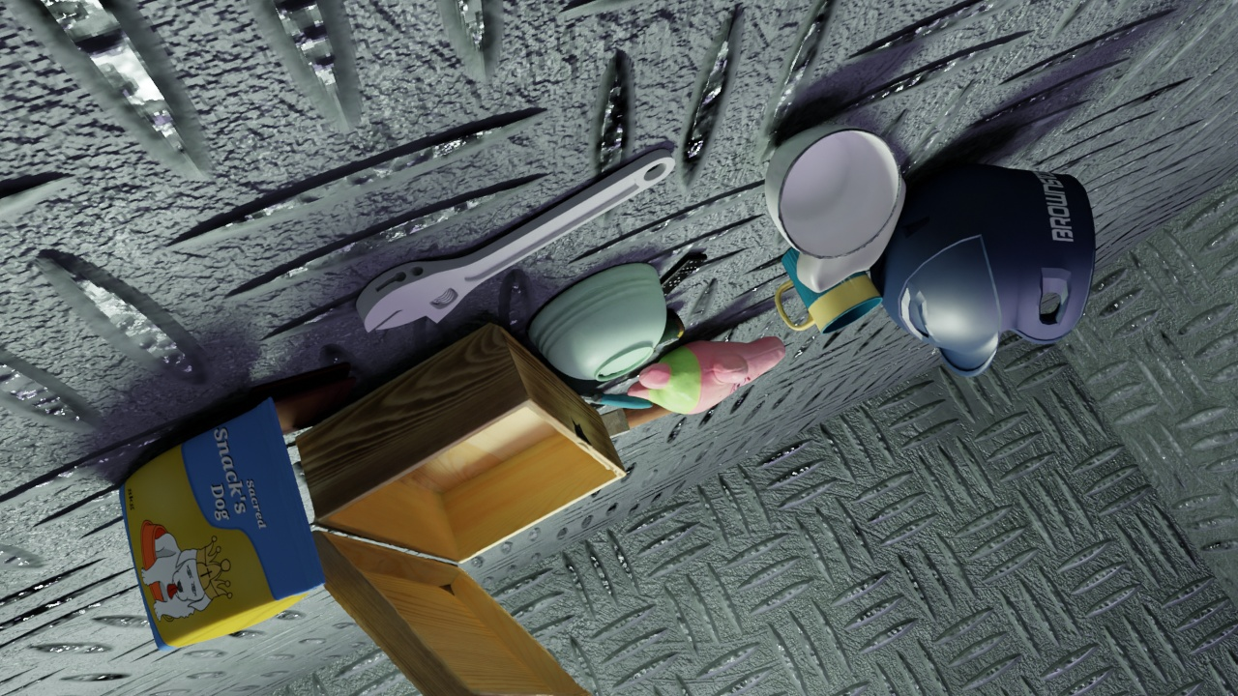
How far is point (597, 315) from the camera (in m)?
0.875
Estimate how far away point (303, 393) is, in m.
0.783
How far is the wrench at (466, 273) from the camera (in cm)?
69.0
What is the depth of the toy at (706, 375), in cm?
126.0
